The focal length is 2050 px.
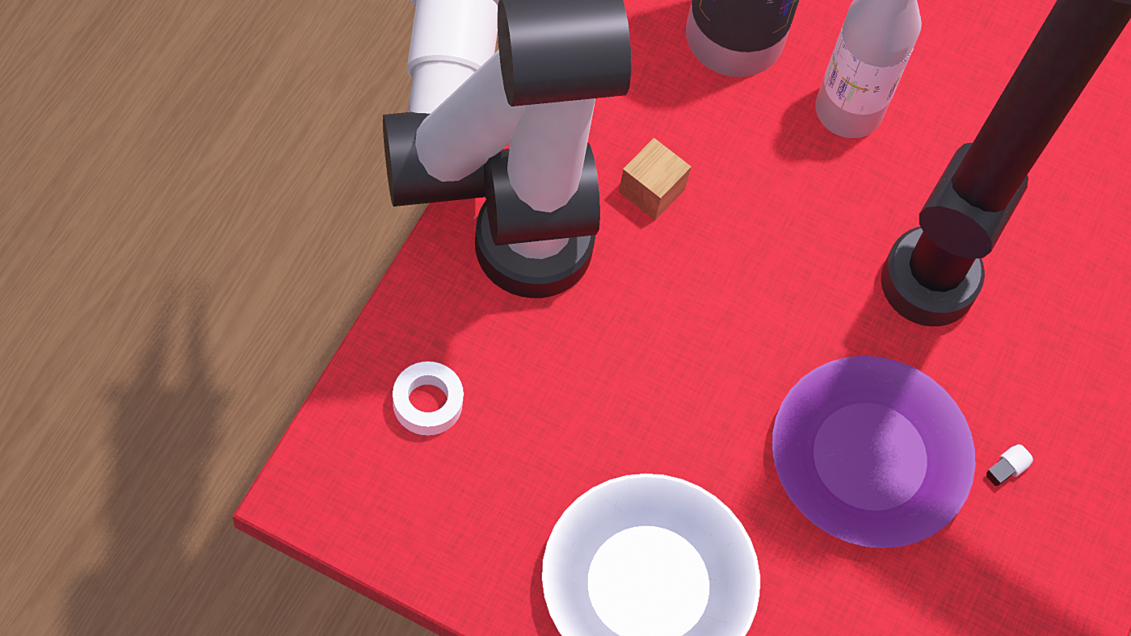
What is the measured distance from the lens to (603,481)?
161.0 centimetres

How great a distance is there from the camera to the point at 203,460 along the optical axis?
7.655 ft

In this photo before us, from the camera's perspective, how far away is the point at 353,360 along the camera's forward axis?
163.7cm

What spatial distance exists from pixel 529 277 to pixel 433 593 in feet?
0.87

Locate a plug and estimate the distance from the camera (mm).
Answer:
(1010, 465), 1628 mm

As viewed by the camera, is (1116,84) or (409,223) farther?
(409,223)

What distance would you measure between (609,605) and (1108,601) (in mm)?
392

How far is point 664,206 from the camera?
1.70 metres

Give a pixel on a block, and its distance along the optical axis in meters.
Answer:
(654, 179), 1.681 meters

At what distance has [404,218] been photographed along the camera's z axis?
248.2cm

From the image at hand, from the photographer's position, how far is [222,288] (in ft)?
7.96

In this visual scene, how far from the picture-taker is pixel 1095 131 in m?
1.78

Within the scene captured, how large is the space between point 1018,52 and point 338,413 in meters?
0.68

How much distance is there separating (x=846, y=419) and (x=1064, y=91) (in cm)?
37.3

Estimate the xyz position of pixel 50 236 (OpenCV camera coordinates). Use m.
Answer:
(-0.611, -0.096, 2.436)

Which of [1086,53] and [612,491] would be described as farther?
[612,491]

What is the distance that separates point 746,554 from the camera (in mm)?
1572

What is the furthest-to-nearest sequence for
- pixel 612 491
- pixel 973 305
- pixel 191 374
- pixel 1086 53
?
pixel 191 374 → pixel 973 305 → pixel 612 491 → pixel 1086 53

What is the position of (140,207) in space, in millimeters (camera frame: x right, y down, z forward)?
(-510, -132, 2461)
